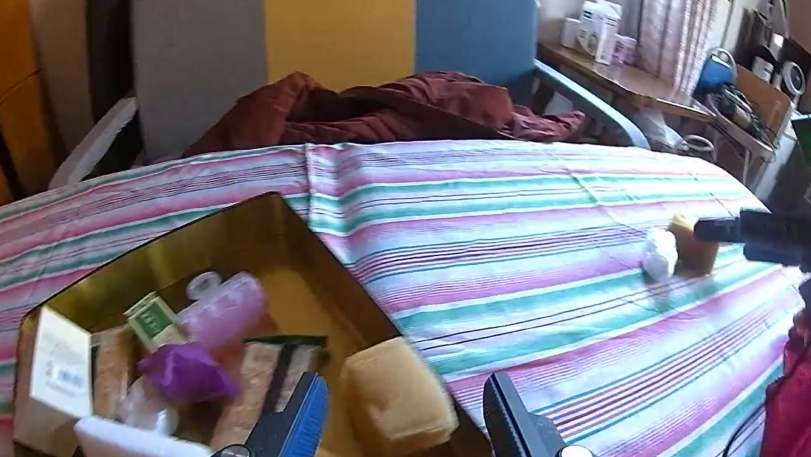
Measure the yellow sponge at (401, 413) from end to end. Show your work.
Physical size ≈ 5.9 cm
Endpoints: (373, 346), (419, 456)
Apparent size = sqrt((419 - 373)^2 + (456 - 346)^2) = 119 px
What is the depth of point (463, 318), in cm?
30.1
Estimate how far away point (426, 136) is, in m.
0.589
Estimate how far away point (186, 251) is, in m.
0.299
